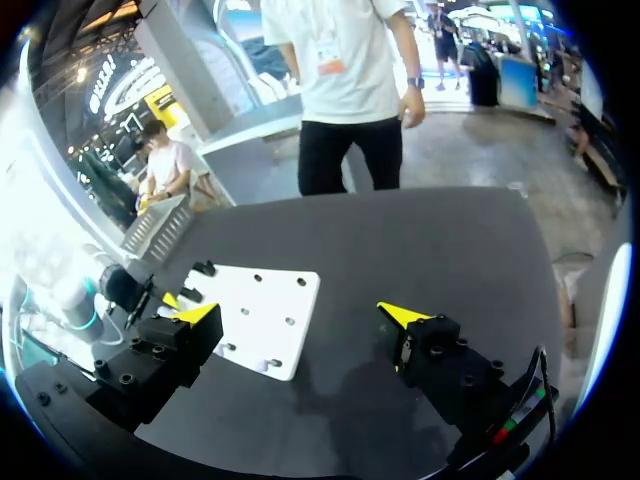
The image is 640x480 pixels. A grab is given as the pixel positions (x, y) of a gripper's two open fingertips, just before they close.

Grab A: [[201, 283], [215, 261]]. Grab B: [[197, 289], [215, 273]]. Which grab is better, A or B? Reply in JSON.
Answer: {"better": "A", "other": "finger_hits_object"}

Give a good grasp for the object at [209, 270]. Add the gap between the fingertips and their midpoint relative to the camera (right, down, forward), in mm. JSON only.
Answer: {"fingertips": [[200, 284], [213, 258]], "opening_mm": 64, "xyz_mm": [-204, 75, 389]}

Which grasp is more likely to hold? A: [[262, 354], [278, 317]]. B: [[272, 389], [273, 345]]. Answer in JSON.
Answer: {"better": "B", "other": "misses"}

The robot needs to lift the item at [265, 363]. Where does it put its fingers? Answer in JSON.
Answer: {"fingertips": [[253, 378], [287, 353]]}

